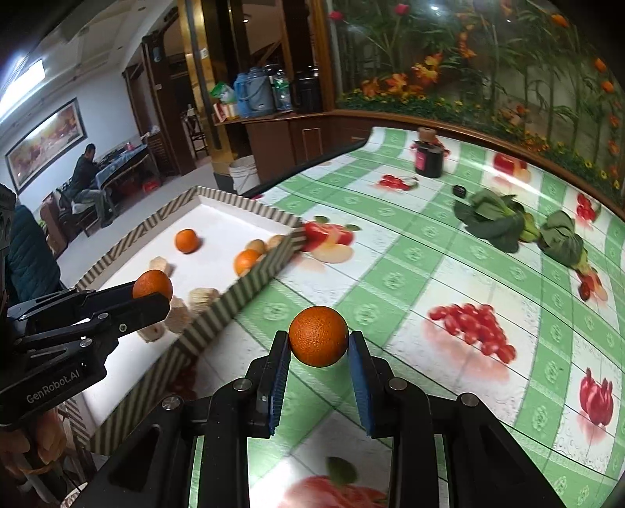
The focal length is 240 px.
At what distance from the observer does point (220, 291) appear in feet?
0.78

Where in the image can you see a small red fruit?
(585,289)

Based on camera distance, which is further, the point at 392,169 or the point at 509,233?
the point at 392,169

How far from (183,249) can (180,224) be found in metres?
0.09

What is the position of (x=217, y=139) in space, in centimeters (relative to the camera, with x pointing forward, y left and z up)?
(181.0, 88.6, 126.3)

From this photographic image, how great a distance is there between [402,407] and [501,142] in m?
1.23

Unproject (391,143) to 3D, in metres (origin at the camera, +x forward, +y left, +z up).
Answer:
(0.502, -0.187, 0.329)

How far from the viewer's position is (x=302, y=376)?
0.576ft

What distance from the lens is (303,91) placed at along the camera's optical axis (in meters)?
1.09

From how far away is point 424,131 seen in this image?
1.124ft

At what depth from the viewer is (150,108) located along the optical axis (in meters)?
2.72

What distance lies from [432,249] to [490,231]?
0.328 ft

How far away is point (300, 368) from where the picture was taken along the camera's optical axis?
18.0cm

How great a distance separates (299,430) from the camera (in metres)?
0.14

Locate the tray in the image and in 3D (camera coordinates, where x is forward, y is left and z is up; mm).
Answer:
(250,203), at (293, 82, 96)

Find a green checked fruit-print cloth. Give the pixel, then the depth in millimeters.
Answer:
(430, 274), 231 millimeters

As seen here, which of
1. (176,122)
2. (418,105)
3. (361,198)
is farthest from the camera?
(176,122)

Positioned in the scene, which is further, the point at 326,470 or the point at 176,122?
the point at 176,122

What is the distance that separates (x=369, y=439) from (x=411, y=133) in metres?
0.59

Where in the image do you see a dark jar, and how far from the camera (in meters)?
(429, 158), 0.366 meters

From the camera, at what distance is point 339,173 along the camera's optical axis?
0.42 m
